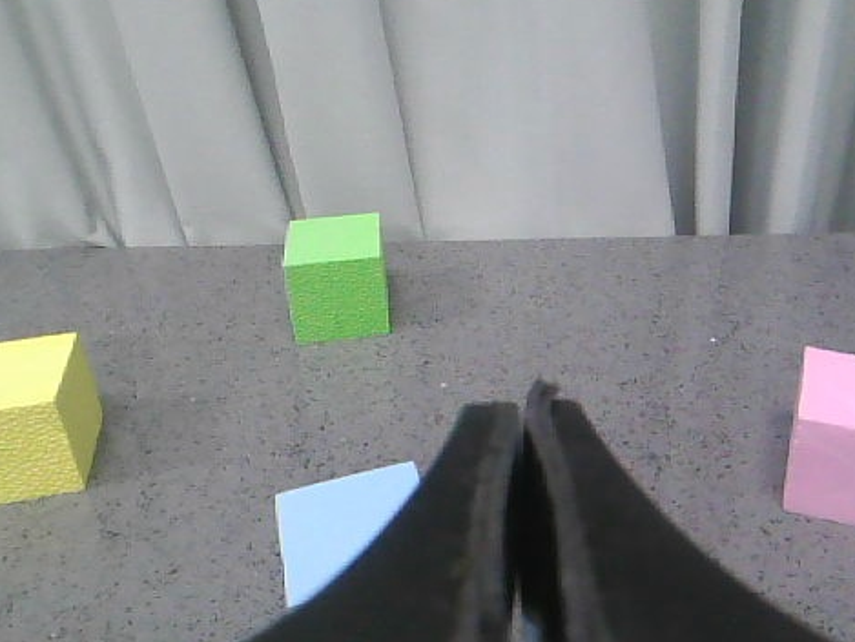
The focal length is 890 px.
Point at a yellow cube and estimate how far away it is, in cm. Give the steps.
Location: (17, 403)
Edge pixels: (5, 341), (27, 498)
Apparent size = √((27 − 5)² + (498 − 341)²) = 159 px
Physical size ≈ 8.4 cm
Distance from the camera = focal length × physical size ÷ apparent size = 890 × 8.4 ÷ 159 = 47.0 cm
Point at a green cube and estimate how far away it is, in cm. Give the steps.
Location: (332, 256)
Edge pixels: (329, 218), (342, 338)
Apparent size = √((342 − 329)² + (338 − 218)²) = 121 px
Physical size ≈ 8.0 cm
Distance from the camera = focal length × physical size ÷ apparent size = 890 × 8.0 ÷ 121 = 58.8 cm
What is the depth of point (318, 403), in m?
0.53
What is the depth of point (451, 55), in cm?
64.3
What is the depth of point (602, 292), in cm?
62.8
